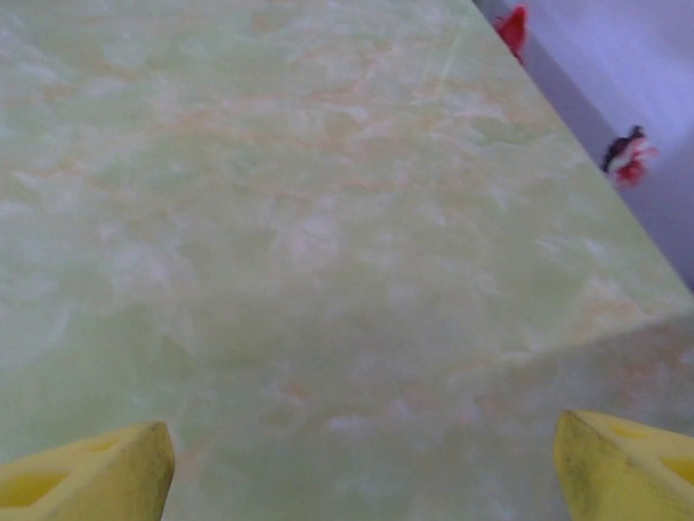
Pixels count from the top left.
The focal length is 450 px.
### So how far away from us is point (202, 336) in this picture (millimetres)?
~184 millimetres

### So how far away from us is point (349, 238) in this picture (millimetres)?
~225 millimetres

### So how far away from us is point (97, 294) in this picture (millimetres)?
~186 millimetres

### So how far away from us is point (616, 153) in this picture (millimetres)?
~336 millimetres

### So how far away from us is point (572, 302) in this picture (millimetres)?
~227 millimetres

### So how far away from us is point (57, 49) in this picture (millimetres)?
~266 millimetres

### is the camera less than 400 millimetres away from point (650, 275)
Yes

